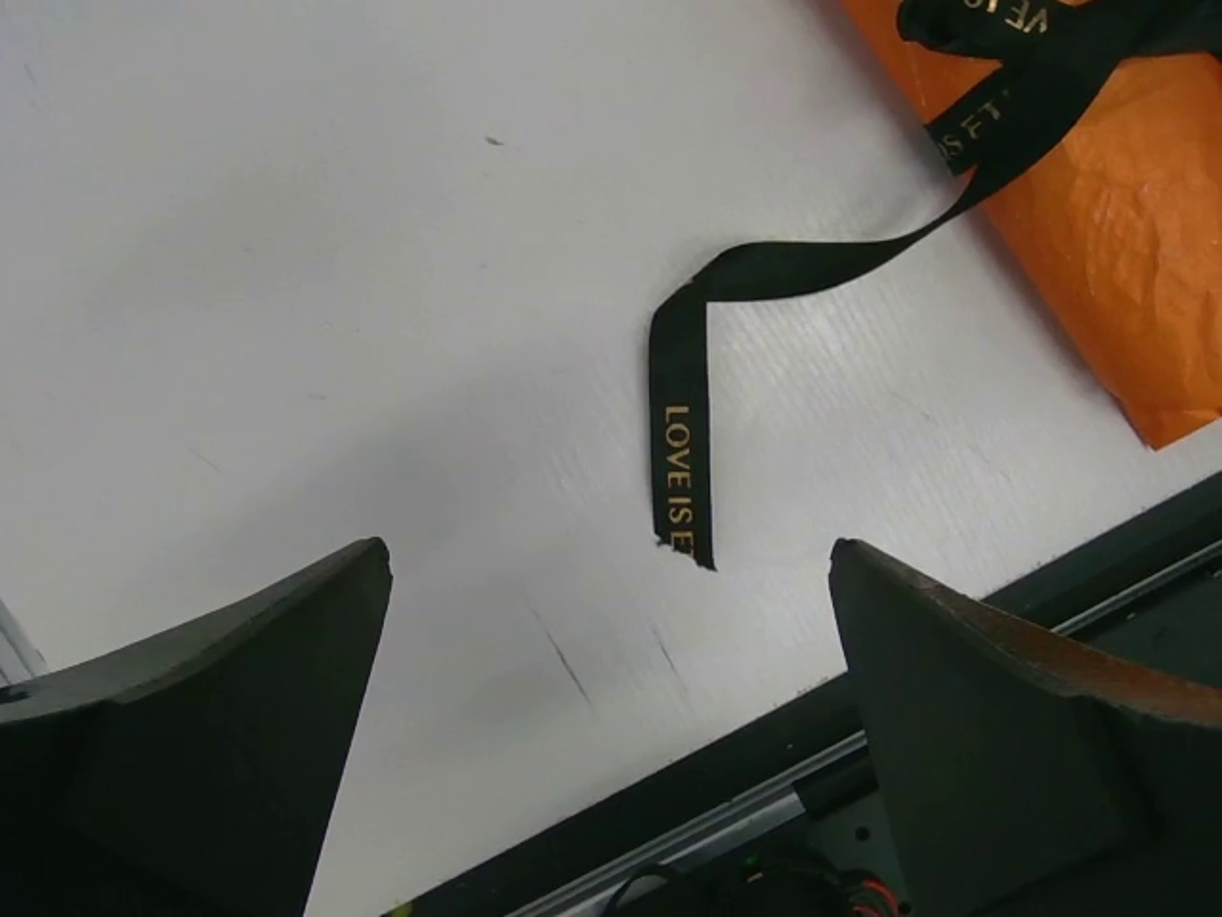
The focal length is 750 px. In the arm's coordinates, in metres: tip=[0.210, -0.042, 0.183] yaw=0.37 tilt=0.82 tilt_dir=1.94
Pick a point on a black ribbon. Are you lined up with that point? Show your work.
Black ribbon: pixel (1062, 52)
Where the gripper would land, going straight down: (614, 486)
Gap right in the picture: about 0.147 m
Gap up in the picture: about 0.146 m
Picture right, in the arm's axes = (cos(yaw), sin(yaw)) = (cos(0.37), sin(0.37)) = (0.932, 0.362)
Picture up, in the arm's axes = (-sin(yaw), cos(yaw)) = (-0.362, 0.932)
Move = gap right * picture right + gap up * picture up = 0.147 * (0.932, 0.362) + 0.146 * (-0.362, 0.932) = (0.084, 0.189) m
New position = tip + move = (0.210, -0.042) + (0.084, 0.189) = (0.294, 0.147) m
Distance to move = sqrt(0.084^2 + 0.189^2) = 0.207 m
Lined up (within 0.02 m)? 0.207 >= 0.02, so no
